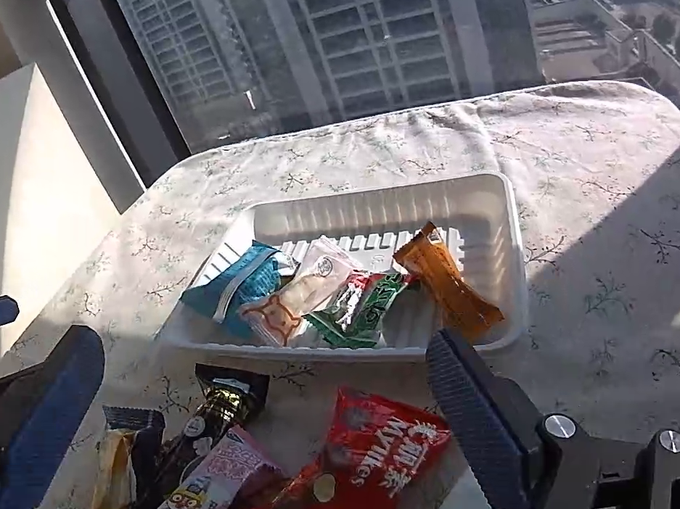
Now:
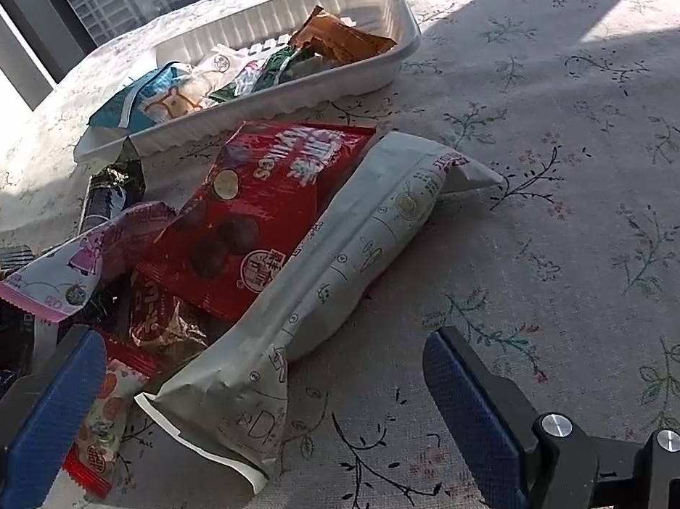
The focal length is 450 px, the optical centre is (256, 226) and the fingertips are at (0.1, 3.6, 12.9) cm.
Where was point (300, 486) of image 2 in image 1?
out of view
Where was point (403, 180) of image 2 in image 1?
out of view
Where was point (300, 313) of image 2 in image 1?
out of view
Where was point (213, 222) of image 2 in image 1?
out of view
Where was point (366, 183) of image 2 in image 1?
out of view
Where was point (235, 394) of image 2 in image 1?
out of view
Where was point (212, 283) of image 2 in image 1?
out of view
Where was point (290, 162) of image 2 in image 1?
[384, 471]
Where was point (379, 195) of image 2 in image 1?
out of view
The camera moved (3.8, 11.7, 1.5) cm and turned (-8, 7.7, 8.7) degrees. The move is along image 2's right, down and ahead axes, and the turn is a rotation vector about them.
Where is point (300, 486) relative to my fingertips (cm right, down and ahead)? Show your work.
Same point in image 1: out of view, so can't triangulate
Estimated depth ≈ 13.5 cm
Right of the camera ≈ 1.5 cm
Down from the camera ≈ 8.9 cm
Offset = (right, down, depth) − fingertips = (1.5, 8.9, 13.5) − (0.1, 3.6, 12.9) = (1.4, 5.3, 0.6) cm
Between the fingers? no
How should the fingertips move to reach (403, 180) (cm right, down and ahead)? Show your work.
Same point in image 1: out of view, so can't triangulate
Estimated depth ≈ 16.1 cm
Right of the camera ≈ 5.5 cm
Down from the camera ≈ -1.7 cm
Offset = (right, down, depth) − fingertips = (5.5, -1.7, 16.1) − (0.1, 3.6, 12.9) = (5.4, -5.3, 3.2) cm
Between the fingers? no
